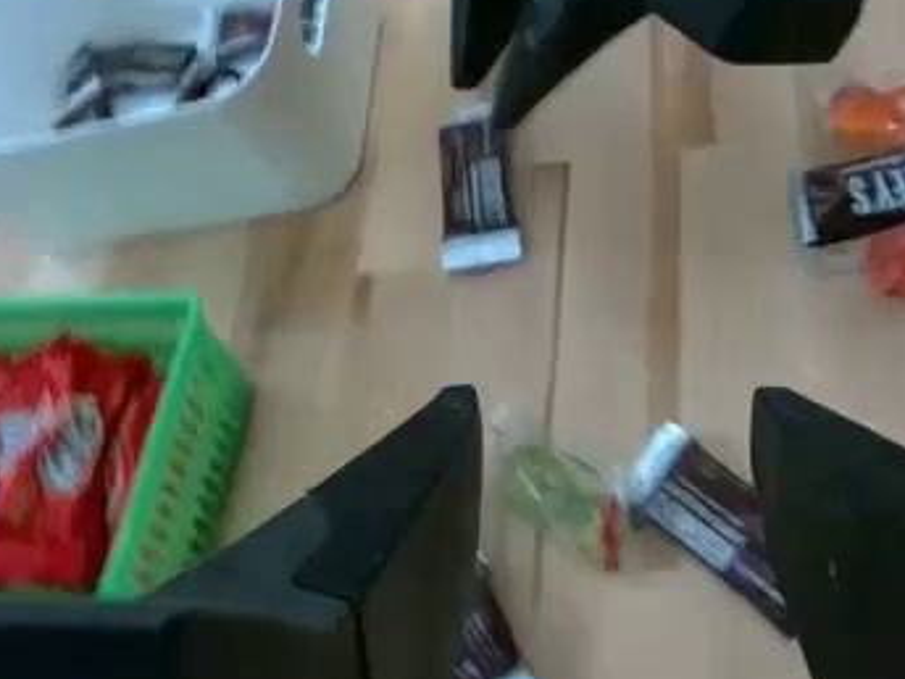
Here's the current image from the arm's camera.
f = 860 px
Q: Tell me how much farther the gripper must advance to line up with the green basket @ (132, 322).
(A) 53.6 cm
(B) 31.2 cm
(C) 18.2 cm
A: (C)
Q: Left or right of the gripper: the green basket @ (132, 322)?
(A) right
(B) left
A: (B)
